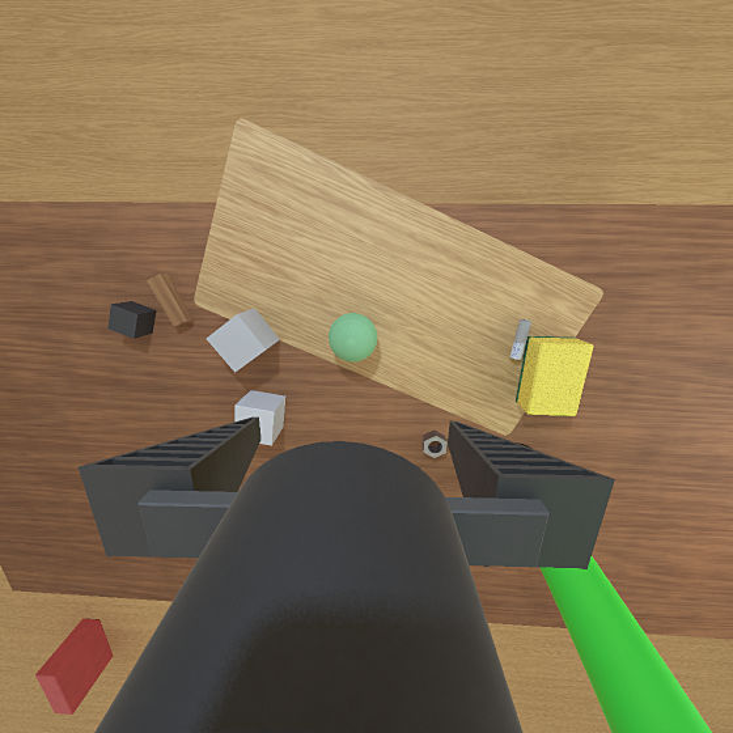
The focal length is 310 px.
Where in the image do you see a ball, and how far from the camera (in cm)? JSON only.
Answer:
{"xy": [352, 337], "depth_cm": 35.6}

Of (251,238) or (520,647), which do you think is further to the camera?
(520,647)

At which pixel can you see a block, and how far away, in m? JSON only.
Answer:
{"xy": [242, 338], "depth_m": 0.372}

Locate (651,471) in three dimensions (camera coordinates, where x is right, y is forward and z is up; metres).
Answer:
(0.420, 0.457, -0.155)

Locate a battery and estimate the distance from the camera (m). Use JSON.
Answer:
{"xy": [520, 339], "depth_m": 0.393}

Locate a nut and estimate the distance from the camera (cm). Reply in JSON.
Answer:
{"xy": [433, 449], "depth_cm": 45.6}

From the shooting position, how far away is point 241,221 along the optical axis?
1.246 feet

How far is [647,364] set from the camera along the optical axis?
0.408 metres

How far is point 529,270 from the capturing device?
0.379 meters

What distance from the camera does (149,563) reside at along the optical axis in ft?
1.883

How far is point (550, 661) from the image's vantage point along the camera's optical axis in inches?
71.60

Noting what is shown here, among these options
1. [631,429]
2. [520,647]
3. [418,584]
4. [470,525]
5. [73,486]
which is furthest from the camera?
[520,647]

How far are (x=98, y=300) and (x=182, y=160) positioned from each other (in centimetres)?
97.9

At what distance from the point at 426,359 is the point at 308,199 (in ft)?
0.809

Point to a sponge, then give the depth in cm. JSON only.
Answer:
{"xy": [553, 375], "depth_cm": 37.8}

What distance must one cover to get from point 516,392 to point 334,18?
126.4 cm

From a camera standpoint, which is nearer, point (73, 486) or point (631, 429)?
point (631, 429)

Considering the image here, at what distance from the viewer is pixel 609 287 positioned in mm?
381

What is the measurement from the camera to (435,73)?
986 millimetres

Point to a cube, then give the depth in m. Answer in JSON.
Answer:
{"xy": [265, 410], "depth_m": 0.403}

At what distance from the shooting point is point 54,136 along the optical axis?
1100 mm

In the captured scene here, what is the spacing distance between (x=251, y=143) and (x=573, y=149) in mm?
1158

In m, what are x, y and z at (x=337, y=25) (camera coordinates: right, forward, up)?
(-0.091, 0.961, 1.057)
